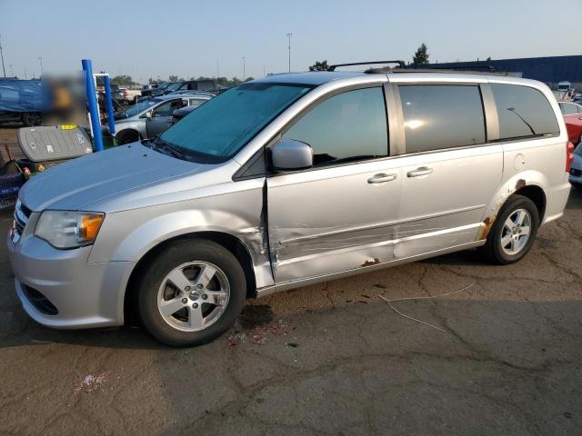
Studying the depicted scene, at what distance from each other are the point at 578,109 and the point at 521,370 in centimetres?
1308

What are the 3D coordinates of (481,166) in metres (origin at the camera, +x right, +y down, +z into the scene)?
(1.61, -0.43, 3.83)

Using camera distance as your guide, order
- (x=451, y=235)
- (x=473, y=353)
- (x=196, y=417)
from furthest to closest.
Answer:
1. (x=451, y=235)
2. (x=473, y=353)
3. (x=196, y=417)

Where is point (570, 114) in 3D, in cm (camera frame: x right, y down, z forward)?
(776, -286, 1259)

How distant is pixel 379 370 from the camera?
2.85 metres

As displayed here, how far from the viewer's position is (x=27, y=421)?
7.82ft

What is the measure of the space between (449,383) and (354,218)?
1.25 m

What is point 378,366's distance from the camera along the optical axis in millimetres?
2885

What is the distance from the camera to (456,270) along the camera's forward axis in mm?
4387

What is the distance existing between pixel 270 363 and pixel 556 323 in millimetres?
2228

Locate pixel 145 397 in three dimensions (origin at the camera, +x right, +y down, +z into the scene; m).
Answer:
(-0.82, 1.02, 2.57)

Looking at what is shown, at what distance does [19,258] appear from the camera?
9.12ft

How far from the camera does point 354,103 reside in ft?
11.0

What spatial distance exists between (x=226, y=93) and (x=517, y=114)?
2661mm

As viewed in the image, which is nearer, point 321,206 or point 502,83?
point 321,206

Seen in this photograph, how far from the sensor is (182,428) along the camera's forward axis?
2350mm

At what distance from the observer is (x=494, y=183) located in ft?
13.0

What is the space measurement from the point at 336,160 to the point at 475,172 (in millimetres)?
1348

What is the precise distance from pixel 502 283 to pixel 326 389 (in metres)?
2.28

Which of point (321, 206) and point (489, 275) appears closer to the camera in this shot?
point (321, 206)

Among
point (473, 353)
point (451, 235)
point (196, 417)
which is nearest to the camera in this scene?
point (196, 417)

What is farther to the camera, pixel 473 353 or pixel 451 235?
pixel 451 235

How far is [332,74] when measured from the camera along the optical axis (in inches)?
138
